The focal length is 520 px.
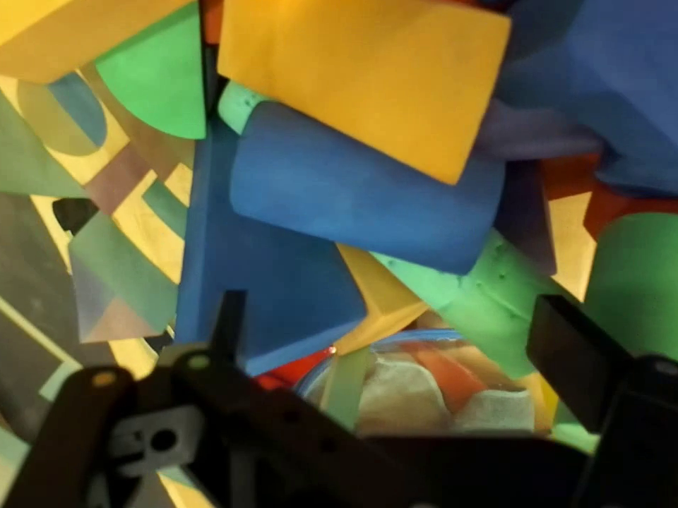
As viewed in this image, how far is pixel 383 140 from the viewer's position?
0.444 ft

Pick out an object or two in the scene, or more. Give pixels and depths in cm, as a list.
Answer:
- flat blue block (277, 281): 18.7 cm
- blue cylinder (359, 190): 14.8 cm
- big blue block (665, 92): 14.8 cm

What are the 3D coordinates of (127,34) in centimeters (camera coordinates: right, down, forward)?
(-7.1, -7.4, 16.9)

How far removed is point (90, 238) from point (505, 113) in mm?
154

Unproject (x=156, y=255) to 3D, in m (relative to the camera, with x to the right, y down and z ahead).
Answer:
(-0.073, 0.001, 0.202)

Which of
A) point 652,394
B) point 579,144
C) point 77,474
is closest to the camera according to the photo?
point 77,474

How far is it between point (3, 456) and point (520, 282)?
169 mm

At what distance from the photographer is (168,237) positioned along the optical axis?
213 mm

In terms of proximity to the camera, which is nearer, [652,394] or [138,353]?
[652,394]

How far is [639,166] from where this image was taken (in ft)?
0.559

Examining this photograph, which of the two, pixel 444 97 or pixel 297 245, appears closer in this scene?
pixel 444 97

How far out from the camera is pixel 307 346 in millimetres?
190

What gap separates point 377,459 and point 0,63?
16.0 centimetres

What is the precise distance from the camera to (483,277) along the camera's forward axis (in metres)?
0.184

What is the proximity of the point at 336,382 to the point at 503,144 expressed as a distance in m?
0.116

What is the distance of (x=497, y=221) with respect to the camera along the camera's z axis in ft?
0.691

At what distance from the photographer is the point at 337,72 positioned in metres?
0.143

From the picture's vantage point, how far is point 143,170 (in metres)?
0.213
